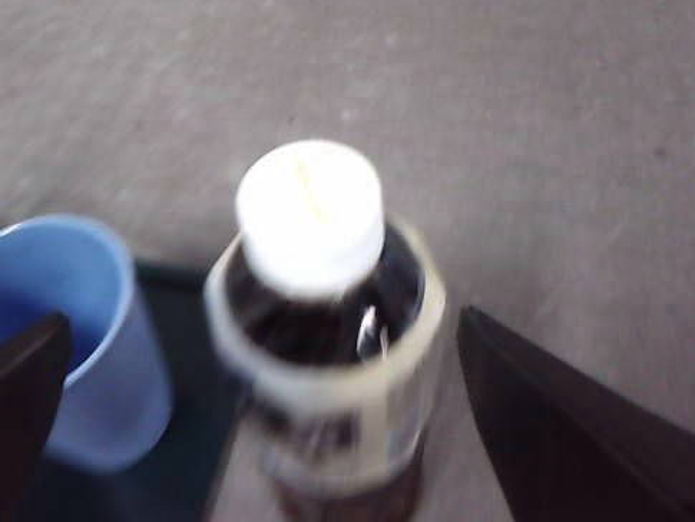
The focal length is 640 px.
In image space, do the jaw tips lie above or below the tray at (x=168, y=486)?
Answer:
Above.
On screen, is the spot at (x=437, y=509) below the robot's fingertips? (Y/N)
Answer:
Y.
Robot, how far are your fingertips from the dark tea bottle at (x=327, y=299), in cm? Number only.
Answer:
2.0
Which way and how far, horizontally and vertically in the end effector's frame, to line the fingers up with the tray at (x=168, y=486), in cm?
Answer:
left: 4.4; down: 16.5
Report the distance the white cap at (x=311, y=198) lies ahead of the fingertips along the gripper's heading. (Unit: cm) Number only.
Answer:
1.9
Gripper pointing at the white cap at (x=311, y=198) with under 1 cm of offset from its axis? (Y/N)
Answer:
N.
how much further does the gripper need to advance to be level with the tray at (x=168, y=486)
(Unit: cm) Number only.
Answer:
11.8
